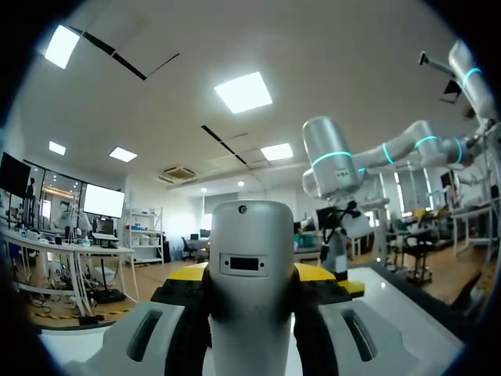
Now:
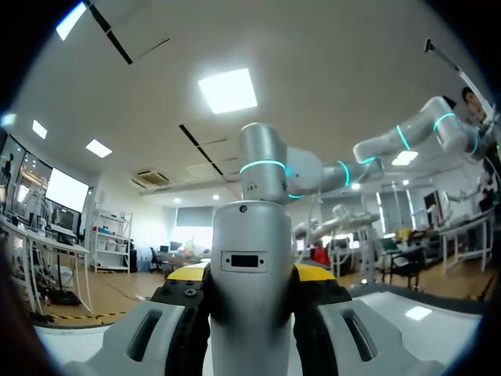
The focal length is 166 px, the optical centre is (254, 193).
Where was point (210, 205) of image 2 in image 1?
[236, 191]
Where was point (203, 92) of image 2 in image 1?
[220, 96]
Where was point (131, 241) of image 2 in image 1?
[163, 234]
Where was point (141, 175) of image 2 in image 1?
[167, 172]
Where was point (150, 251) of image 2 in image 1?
[182, 240]
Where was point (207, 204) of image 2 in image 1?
[232, 191]
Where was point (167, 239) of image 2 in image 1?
[196, 227]
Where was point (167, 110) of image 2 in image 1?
[188, 114]
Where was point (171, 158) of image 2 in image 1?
[195, 154]
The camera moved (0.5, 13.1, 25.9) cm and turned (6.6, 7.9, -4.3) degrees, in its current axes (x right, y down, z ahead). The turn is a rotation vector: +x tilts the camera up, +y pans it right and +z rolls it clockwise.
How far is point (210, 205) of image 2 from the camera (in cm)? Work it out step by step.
Match in image 1: (236, 191)
Lens distortion: small
With the camera's turn undone = (236, 191) rotated by (-6.6, -7.9, 4.3) degrees = (212, 208)
Shift in y = 208 - 205 = 3 px, too small to triangulate
Depth by eye ~ 530.4 cm
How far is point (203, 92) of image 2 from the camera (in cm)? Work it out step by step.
Match in image 1: (220, 96)
Lens distortion: too large to triangulate
Depth by eye ~ 161.2 cm
